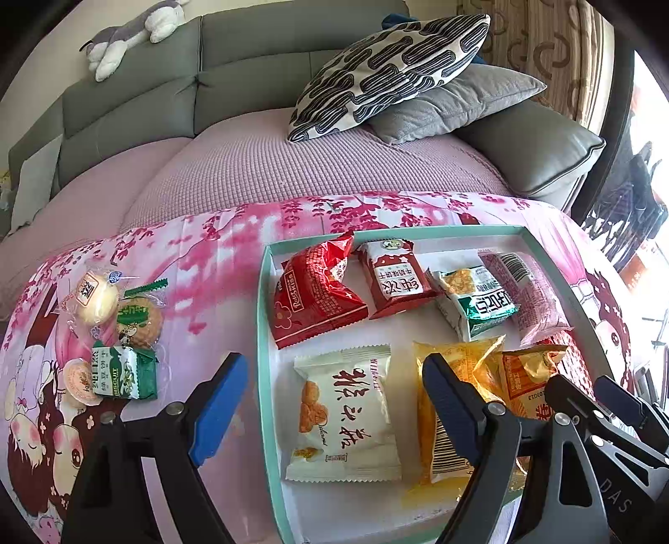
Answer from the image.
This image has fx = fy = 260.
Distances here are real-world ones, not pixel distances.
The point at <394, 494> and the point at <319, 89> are 54.8 cm apart.
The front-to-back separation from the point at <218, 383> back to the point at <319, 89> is 27.7 cm.
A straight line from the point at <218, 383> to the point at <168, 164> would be 58.3 cm long.
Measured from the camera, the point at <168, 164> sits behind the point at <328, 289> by 28.7 cm.
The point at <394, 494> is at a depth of 11.8 cm.
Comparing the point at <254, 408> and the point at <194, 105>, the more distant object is the point at <194, 105>.
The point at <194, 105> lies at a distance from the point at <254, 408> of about 94.4 cm.
